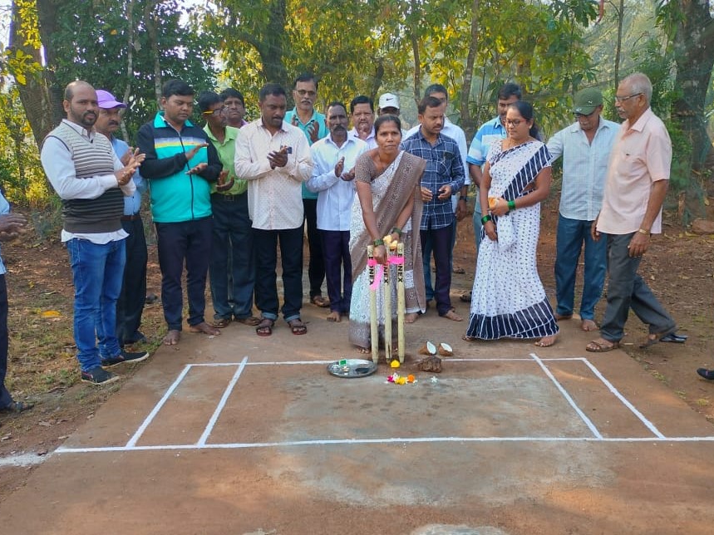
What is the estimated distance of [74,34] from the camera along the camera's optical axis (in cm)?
882

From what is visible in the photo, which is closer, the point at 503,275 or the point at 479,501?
the point at 479,501

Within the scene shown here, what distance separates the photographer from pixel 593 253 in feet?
17.4

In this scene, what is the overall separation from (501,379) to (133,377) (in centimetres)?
252

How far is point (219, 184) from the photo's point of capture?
208 inches

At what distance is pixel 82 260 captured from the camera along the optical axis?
431 centimetres

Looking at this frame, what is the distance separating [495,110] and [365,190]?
237 inches

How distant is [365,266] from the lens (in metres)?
4.99

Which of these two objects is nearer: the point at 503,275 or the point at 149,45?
the point at 503,275

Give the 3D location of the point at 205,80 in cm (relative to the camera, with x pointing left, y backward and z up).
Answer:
(220, -955, 271)

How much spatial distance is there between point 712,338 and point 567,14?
4.89m

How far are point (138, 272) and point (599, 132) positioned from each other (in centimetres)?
384

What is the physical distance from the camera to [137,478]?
10.4 feet

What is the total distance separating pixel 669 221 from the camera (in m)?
10.5

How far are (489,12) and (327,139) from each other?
412 cm

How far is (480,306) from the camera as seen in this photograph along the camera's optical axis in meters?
5.18

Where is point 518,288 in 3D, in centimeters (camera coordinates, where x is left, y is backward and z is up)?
(-125, -509, -16)

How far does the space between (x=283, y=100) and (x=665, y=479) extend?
3.80m

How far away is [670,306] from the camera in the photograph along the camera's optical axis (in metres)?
6.56

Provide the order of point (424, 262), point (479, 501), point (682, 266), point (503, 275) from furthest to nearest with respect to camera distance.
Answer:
point (682, 266) → point (424, 262) → point (503, 275) → point (479, 501)

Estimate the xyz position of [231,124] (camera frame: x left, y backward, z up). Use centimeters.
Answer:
(110, -573, 125)

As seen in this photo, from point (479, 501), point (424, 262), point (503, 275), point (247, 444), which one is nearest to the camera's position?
point (479, 501)
